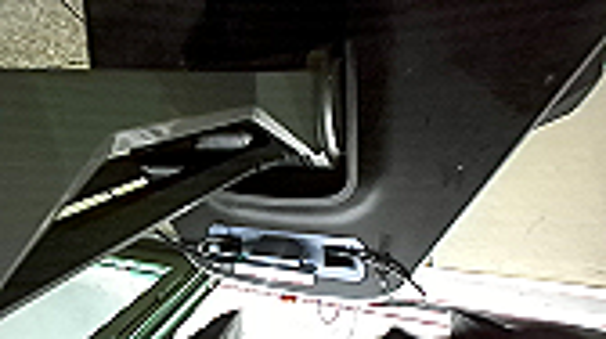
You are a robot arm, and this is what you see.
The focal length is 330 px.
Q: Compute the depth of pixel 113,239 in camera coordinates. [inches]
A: About 5.8 inches.
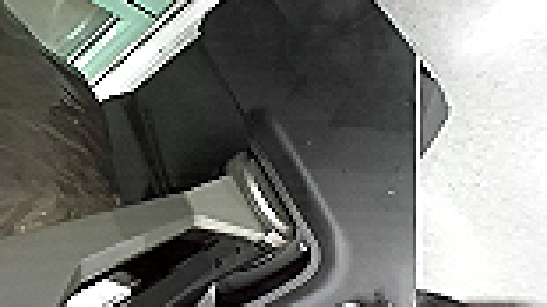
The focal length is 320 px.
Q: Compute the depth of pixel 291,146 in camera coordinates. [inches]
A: About 16.8 inches.
